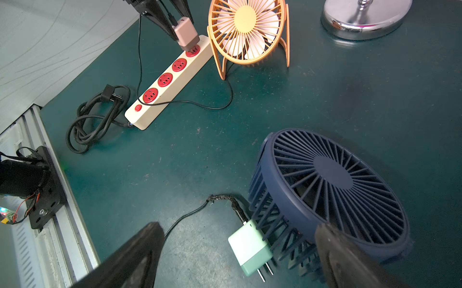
- Quick one: gripper-relative move to the mint-green adapter at (249, 249), all three components? Report lengths in centimeters. Digits only. Use signs: + is right and up and forward.
= 1.7, -11.4, 6.1
- Quick one: gripper-relative move to the pale pink block-shaped USB adapter at (186, 33), all three components? Report lengths in centimeters. Digits only. Use signs: + is right and up and forward.
= -10.2, 12.3, 31.6
- Left or right: which way must the jaws travel to line up with the navy blue round fan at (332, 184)?
= right
- How much more forward travel do the fingers need to be level with the navy blue round fan? Report lengths in centimeters. Digits only.
= 5.1
